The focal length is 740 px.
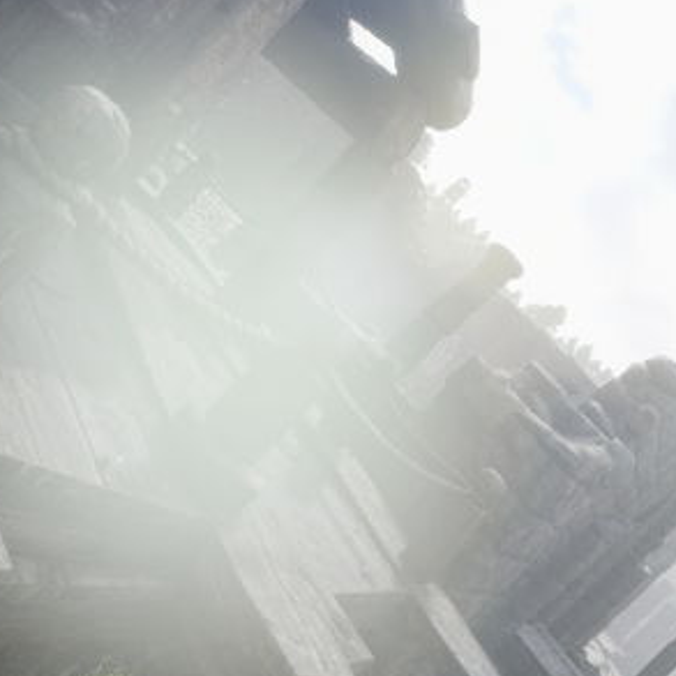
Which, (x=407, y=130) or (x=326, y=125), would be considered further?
(x=326, y=125)

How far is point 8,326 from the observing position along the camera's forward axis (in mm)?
2410

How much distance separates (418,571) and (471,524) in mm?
424

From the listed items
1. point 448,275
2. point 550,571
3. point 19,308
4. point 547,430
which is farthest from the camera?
point 448,275

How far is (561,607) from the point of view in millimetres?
17654

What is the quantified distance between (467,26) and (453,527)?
331 cm

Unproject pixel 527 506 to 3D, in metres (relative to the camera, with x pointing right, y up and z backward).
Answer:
(1.59, -1.36, -6.20)

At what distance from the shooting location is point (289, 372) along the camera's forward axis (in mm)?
2856

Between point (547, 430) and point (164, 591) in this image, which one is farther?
point (547, 430)

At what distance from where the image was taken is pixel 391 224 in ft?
102

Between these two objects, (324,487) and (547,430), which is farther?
(547,430)

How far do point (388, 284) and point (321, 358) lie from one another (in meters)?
38.7

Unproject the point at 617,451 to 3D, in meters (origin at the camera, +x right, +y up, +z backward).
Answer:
(2.65, -1.04, -6.90)

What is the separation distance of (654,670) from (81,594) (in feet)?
40.0

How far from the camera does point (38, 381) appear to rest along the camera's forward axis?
2327 millimetres

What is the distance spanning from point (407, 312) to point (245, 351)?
3486cm

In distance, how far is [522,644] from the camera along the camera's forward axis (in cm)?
1434

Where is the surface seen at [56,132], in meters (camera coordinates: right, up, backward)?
(-0.58, 0.43, -1.56)

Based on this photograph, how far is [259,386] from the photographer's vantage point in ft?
9.50

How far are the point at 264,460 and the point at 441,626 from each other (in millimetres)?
1436

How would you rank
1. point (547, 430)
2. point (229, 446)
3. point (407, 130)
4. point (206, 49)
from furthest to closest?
point (547, 430) > point (407, 130) > point (206, 49) > point (229, 446)

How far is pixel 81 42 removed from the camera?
12.2ft

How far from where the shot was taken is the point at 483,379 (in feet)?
21.8
